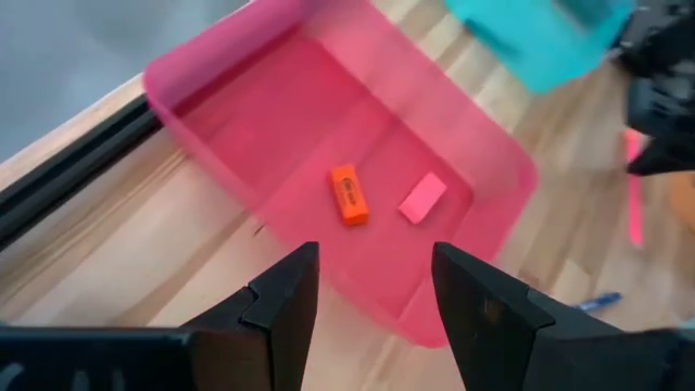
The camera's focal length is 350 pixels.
> I want to know how far the pink eraser at column 422, row 198 is from pixel column 42, row 237.
281 mm
> From this vantage point, how far off is the orange eraser at column 348, row 193?
293 mm
> Distance of pixel column 218, row 291 from the lens?
248 mm
> Based on this photo, what's the distance between the orange eraser at column 348, row 193 and pixel column 373, row 161?
47 mm
> How far do you reckon pixel column 218, row 291 is from pixel column 429, row 244?
179 mm
> For this image, determine the depth of the pink eraser at column 422, row 198.
319 mm
